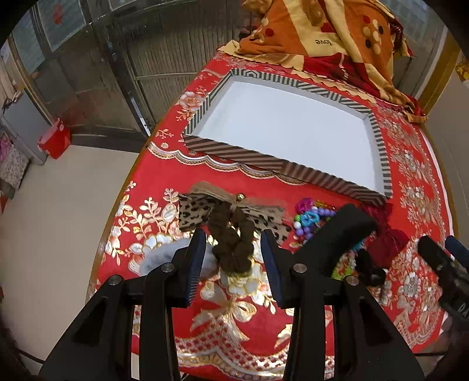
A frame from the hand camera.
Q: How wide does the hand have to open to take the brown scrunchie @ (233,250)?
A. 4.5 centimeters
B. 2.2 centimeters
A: A
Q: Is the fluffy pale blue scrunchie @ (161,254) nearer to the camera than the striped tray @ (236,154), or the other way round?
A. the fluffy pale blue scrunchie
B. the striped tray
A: A
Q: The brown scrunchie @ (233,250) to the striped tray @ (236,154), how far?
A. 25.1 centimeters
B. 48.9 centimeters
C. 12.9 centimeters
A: C
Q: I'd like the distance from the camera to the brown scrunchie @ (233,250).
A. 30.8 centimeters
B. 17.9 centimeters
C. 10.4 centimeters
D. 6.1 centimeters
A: B
